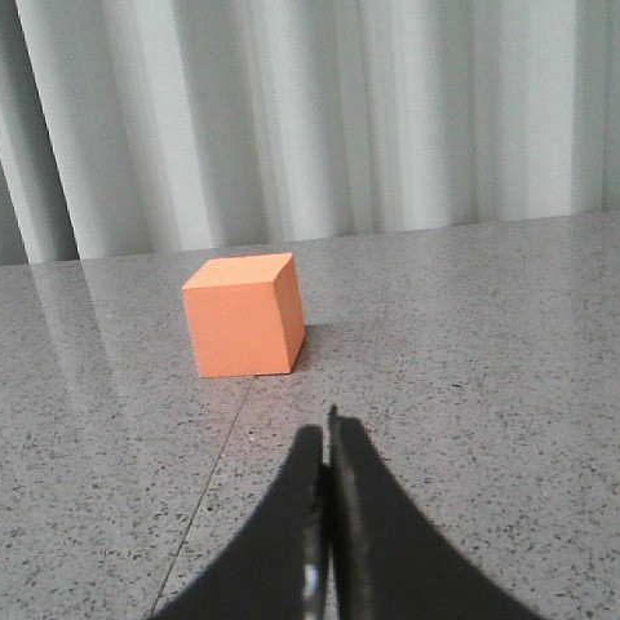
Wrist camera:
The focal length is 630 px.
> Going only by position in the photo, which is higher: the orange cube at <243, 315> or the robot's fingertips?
the orange cube at <243, 315>
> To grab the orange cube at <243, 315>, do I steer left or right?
left
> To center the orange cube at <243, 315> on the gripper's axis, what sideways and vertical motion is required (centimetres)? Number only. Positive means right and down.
[-5.2, 7.9]
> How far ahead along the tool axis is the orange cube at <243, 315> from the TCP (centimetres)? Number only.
26.5
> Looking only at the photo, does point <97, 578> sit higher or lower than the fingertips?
lower
